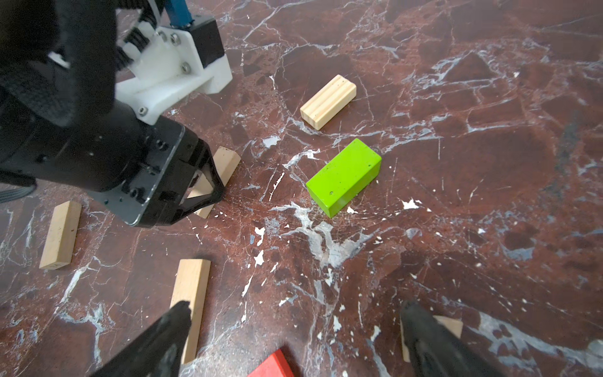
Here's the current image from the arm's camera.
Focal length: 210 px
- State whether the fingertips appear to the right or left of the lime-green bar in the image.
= left
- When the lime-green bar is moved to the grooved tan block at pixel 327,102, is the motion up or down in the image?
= up
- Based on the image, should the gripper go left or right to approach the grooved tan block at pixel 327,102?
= right
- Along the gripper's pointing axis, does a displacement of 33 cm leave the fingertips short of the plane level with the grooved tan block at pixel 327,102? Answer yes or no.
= no
